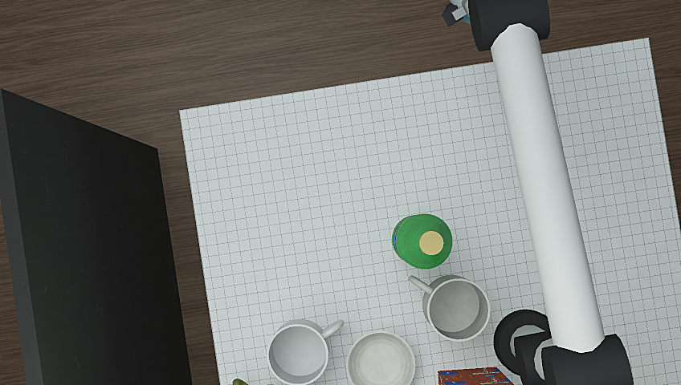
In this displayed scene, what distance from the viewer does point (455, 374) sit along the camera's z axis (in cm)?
147.7

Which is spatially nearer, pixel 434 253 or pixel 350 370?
pixel 434 253

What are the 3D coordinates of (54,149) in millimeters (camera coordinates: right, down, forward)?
(-401, -60, 1374)

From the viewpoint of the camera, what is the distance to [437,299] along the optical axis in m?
1.521

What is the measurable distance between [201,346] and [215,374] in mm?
68

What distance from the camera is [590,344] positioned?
3.582 feet

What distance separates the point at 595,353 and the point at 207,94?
126.9cm

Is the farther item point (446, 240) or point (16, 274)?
point (446, 240)

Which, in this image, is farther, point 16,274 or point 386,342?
point 386,342

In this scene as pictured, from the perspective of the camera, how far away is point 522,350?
129.3cm

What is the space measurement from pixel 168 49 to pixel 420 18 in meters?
0.556

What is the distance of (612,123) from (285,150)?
51.1cm

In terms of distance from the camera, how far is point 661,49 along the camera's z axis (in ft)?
7.015

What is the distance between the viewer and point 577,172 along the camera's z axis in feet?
5.015

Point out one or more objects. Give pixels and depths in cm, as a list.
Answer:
- bottle (422,241): 122.8 cm

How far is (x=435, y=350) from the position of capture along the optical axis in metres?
1.523

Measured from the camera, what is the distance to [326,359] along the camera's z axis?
1445mm

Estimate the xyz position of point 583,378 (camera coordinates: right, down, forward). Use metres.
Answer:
(0.266, 0.205, 1.076)
